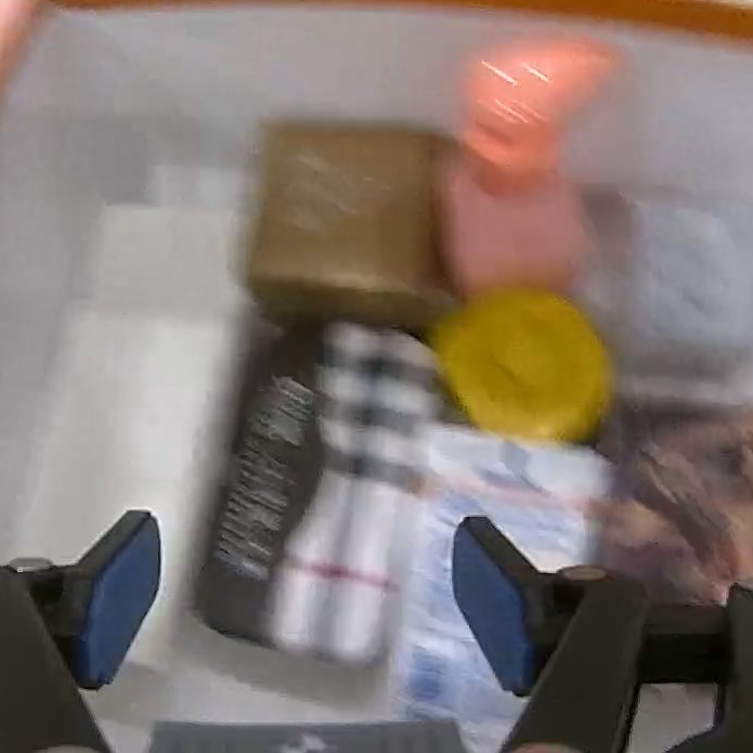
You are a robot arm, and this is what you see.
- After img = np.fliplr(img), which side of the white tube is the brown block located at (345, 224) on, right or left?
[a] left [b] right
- [b]
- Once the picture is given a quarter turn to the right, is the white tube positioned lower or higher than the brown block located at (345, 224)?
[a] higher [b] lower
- [b]
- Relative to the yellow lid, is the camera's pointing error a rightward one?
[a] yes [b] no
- [b]
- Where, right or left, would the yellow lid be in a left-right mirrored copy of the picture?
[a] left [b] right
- [a]
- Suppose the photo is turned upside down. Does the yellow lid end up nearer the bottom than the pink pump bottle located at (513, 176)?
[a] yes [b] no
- [b]
